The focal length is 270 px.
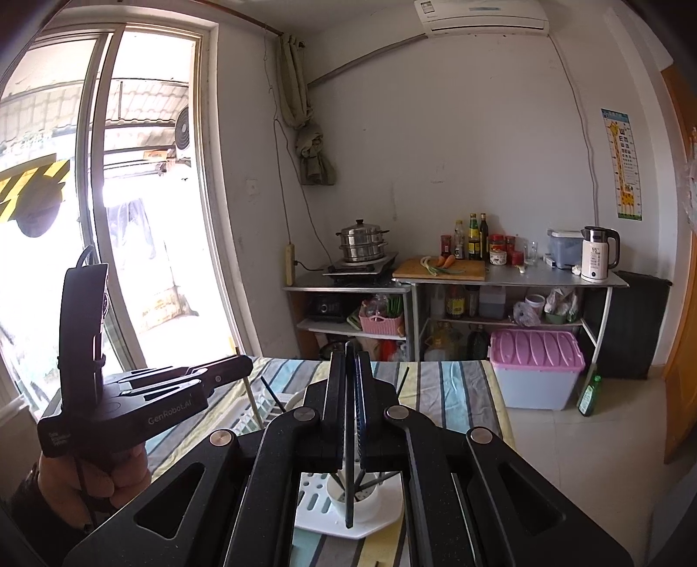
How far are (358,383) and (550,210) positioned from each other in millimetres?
1635

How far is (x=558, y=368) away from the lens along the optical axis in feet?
3.06

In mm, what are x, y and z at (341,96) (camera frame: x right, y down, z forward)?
(-35, -1321, 1458)

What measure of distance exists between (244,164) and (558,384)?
195.5 centimetres

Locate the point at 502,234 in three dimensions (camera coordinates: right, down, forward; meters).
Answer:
(0.894, -0.330, 1.333)

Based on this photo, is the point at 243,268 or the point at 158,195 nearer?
the point at 243,268

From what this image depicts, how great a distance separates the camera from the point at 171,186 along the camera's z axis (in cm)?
248.9

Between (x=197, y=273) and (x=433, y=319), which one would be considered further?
(x=197, y=273)

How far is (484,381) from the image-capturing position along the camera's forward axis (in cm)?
51.3

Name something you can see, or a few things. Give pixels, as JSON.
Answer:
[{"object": "black chopstick", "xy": [350, 471]}]

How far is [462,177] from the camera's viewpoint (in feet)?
4.42

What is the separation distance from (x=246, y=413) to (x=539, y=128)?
185.1 centimetres

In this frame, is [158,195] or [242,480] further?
[158,195]

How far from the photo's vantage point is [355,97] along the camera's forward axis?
1.43 m

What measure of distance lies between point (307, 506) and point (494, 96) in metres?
1.89

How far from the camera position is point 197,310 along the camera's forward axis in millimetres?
2971

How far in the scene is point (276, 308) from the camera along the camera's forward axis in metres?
1.50

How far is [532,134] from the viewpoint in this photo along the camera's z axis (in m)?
1.05
